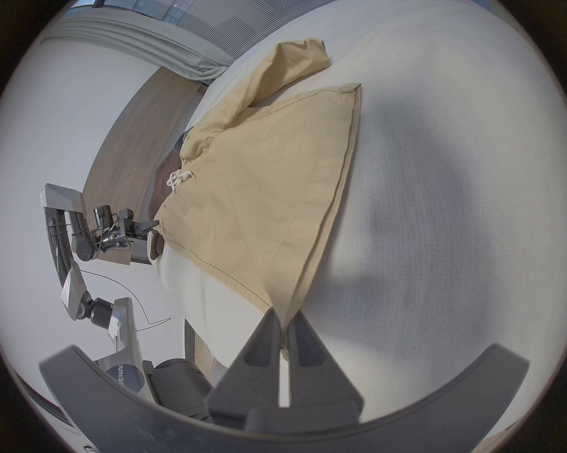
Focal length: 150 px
Operator: Taking pixel x=334, y=328 as the reference, how far behind it is pixel x=276, y=99 in depth (millimetres)? Tell me briefly.
Robot: The gap is 102 millimeters.
Operator: Out of pixel x=263, y=93 and pixel x=279, y=165, which one is the farther away? Tell me briefly.
Robot: Pixel x=263, y=93, by depth.
Operator: Give me the direct distance from pixel x=276, y=99 to pixel x=344, y=214. (Unit: millimetres) Tell me briefly.
Robot: Approximately 207 millimeters.
Operator: Let me check the distance from pixel x=339, y=221 to pixel x=334, y=328. (Unit: millimetres) Tell me briefly.
Robot: Close to 70 millimeters.
Operator: the depth at pixel x=339, y=221 (millimetres)? Tell me briefly.
Robot: 98 millimeters or so.
Operator: Estimate the camera's range to pixel x=269, y=107. (Unit: millimetres) Tell me briefly.
Robot: Pixel x=269, y=107 sits about 179 millimeters away.
